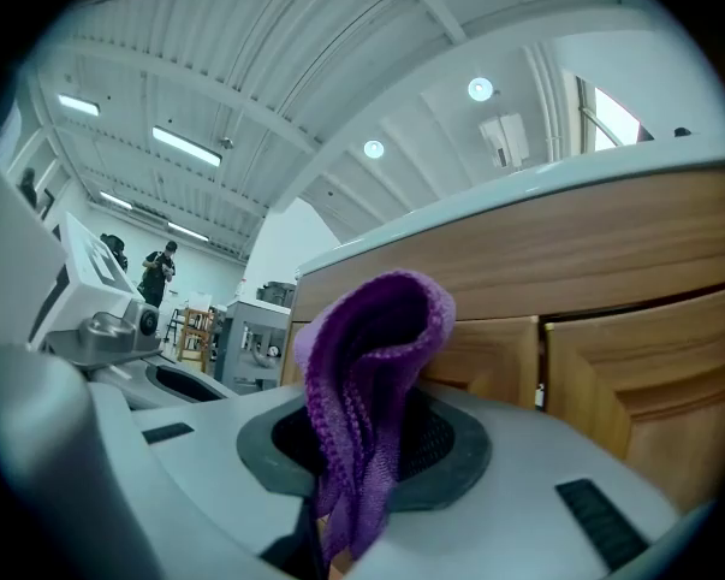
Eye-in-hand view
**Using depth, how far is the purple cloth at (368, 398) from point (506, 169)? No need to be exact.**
6.2 m

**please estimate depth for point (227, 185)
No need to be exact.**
2.5 m

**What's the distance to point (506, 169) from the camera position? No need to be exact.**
3.5 m

